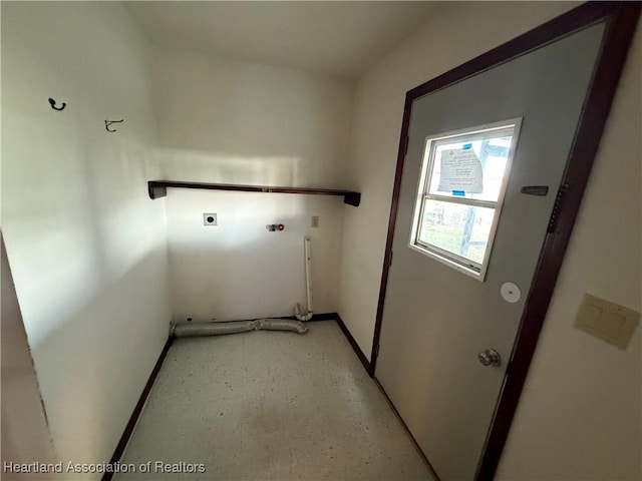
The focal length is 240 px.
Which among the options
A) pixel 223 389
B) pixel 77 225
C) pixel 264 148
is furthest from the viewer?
pixel 264 148

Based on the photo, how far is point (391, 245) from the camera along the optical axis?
5.43ft

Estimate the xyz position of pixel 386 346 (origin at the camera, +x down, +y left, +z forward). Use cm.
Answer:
(77, -48, 175)

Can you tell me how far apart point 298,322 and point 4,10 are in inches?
97.9

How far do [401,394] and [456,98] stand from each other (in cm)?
176

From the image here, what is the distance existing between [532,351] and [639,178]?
0.61 metres

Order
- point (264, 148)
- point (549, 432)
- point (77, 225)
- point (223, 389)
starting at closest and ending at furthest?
point (549, 432) < point (77, 225) < point (223, 389) < point (264, 148)

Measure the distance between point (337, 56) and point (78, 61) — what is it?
1523mm

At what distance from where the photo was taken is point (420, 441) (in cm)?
142

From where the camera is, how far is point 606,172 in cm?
68

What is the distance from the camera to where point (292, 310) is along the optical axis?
2619mm

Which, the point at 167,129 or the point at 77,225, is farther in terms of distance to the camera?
the point at 167,129

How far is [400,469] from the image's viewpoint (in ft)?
4.38

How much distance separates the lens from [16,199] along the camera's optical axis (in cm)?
71

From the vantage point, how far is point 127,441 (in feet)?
4.51

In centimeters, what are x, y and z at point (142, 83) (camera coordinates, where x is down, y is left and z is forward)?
(-106, 120, 162)

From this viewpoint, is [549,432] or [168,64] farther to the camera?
[168,64]

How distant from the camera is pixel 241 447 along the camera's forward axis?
4.57 ft

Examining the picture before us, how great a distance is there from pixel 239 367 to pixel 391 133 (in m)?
2.16

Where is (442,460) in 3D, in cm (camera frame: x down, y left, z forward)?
(116, -64, 126)

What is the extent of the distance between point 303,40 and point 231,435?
2.57 m

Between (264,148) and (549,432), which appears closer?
(549,432)

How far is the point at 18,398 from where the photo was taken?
64cm
